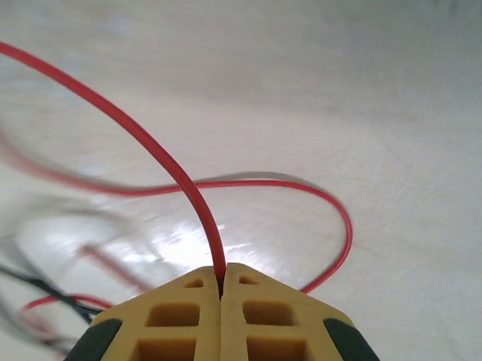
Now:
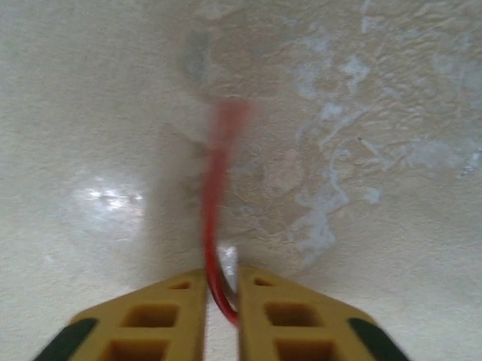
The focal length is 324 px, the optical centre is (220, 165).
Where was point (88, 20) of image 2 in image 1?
out of view
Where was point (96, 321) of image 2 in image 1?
on the gripper
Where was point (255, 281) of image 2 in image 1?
on the gripper
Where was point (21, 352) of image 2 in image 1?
out of view
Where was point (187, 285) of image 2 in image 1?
on the gripper
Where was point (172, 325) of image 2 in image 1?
on the gripper
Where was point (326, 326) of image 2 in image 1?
on the gripper
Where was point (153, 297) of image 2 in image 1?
on the gripper
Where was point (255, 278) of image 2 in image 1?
on the gripper
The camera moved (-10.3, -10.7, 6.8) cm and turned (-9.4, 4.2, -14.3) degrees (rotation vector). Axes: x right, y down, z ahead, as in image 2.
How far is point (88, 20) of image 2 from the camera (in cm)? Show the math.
Match in image 1: out of view, so can't triangulate
Depth by eye ≈ 6.9 cm
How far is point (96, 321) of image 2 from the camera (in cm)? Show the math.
Match in image 1: it moves with the camera, so can't triangulate
Depth by eye ≈ 6.4 cm
